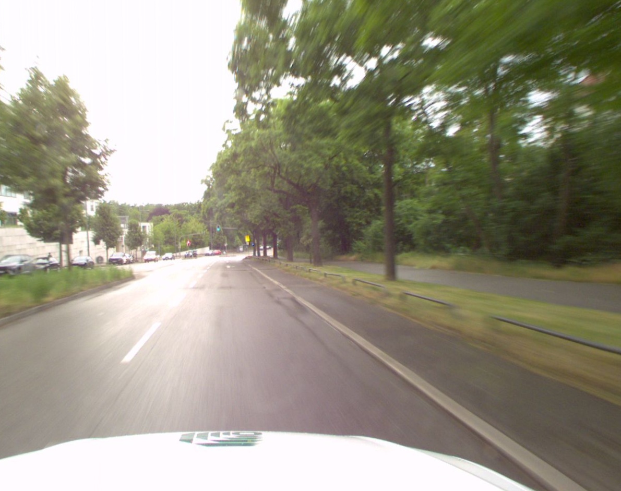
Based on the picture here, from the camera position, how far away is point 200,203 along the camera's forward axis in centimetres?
5313

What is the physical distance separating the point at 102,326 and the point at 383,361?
5.58 metres

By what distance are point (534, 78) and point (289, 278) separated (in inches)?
686

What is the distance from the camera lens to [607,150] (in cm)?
1445

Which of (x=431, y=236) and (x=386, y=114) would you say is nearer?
(x=386, y=114)

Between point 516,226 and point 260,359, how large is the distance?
14.6 m

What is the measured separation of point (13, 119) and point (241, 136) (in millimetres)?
18852

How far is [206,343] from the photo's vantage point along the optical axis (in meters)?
7.81

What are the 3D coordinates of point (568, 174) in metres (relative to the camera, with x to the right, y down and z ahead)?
(7.86, -2.25, 17.98)

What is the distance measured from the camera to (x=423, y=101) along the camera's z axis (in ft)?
19.9

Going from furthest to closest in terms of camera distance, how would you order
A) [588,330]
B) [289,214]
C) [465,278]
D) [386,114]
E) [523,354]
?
[289,214] > [465,278] > [386,114] > [588,330] > [523,354]

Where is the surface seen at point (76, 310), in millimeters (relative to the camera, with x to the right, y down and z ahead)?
(-5922, 1629, 11832)

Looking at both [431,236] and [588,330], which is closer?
[588,330]

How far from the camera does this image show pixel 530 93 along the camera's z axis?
222 inches

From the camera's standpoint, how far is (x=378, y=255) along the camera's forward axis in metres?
32.0

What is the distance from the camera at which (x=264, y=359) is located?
6797 millimetres

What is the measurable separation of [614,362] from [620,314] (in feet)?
11.5

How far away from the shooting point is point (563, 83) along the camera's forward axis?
5.01m

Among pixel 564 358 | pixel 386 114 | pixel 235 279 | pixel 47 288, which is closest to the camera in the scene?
pixel 564 358

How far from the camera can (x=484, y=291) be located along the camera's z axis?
13846 millimetres

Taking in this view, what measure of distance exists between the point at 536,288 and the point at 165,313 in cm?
904

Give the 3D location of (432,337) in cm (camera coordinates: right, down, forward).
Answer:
(169, 134, 802)

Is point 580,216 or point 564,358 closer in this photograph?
point 564,358
